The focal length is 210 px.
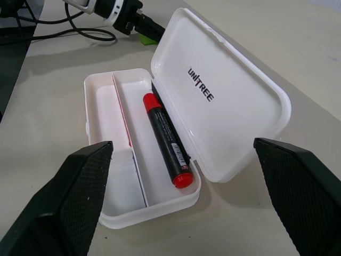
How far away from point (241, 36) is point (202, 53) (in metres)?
0.26

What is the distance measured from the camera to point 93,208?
7.6 centimetres

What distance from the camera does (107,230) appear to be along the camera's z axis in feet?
0.51

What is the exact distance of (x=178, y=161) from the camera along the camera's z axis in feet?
0.59

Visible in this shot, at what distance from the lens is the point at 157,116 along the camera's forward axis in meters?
0.22

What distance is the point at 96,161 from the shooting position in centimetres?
8.1

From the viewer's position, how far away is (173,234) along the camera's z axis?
0.15 metres

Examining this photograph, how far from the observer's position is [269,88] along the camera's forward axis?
5.44 inches

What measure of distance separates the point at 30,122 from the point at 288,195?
0.25 metres

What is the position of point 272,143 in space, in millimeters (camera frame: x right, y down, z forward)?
(44, 6, 89)

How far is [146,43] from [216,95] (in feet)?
0.80

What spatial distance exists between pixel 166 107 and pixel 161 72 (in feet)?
0.18

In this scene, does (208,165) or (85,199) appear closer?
(85,199)

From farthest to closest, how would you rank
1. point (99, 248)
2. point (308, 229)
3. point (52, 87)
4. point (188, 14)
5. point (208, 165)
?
point (52, 87) > point (188, 14) > point (208, 165) > point (99, 248) > point (308, 229)

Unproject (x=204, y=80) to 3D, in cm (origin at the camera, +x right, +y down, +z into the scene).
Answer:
(3.4, -4.5, 19.7)

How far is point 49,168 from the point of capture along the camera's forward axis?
18.9cm

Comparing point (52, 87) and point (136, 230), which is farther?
point (52, 87)

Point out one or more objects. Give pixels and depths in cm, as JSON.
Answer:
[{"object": "red marker", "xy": [166, 140], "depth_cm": 19.7}]
